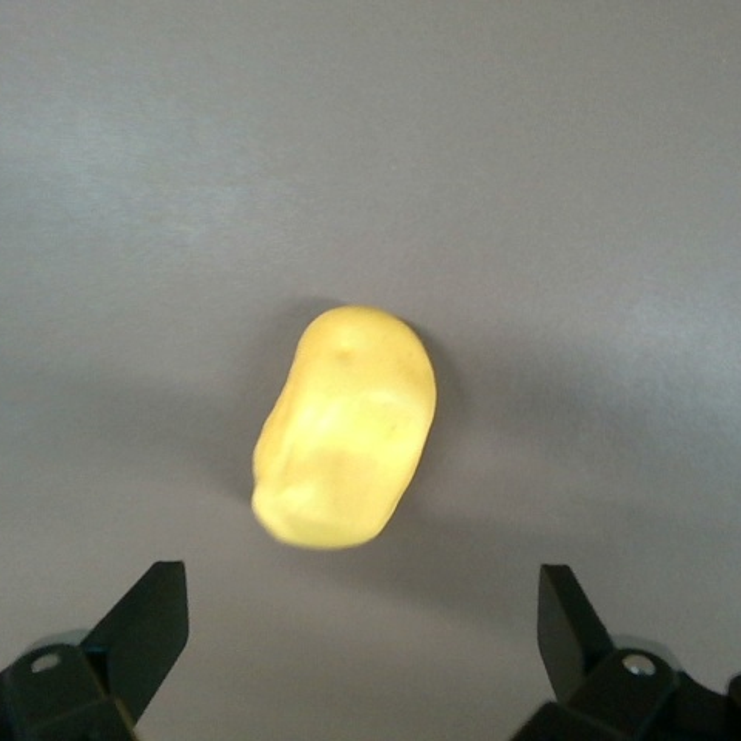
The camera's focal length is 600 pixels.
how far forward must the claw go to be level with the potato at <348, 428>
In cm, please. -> It's 4.0 centimeters.
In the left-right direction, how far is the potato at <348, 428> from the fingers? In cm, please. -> Probably 0.8 centimeters left.
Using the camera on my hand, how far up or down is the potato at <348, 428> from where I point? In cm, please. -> 4.2 centimeters up in the wrist view.
